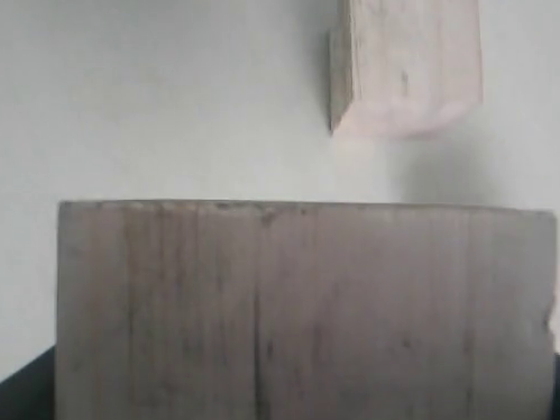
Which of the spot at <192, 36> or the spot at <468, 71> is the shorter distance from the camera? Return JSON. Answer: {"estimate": "spot at <468, 71>"}
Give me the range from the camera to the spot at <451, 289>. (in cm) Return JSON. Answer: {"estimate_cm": 7.5}
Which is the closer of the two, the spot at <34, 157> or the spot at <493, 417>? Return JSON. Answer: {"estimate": "spot at <493, 417>"}
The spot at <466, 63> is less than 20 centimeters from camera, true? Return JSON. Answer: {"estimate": false}
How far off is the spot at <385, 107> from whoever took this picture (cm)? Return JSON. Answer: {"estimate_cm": 24.9}
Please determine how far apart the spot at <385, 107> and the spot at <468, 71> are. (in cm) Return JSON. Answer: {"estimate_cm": 4.1}
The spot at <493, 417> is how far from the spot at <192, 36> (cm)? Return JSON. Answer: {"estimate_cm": 26.2}
